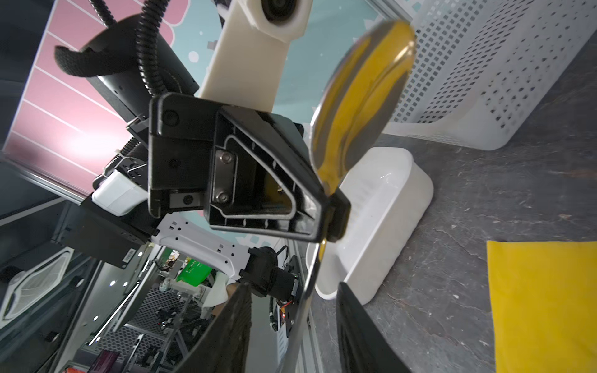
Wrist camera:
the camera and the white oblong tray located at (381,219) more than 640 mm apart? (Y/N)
N
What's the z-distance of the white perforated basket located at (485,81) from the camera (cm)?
18.7 cm.
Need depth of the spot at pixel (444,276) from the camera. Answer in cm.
It's about 24.0 cm away.
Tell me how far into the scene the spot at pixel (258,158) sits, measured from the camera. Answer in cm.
Approximately 9.6 cm.
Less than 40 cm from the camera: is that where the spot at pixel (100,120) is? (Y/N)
N
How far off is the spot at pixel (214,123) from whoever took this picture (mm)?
117 mm.
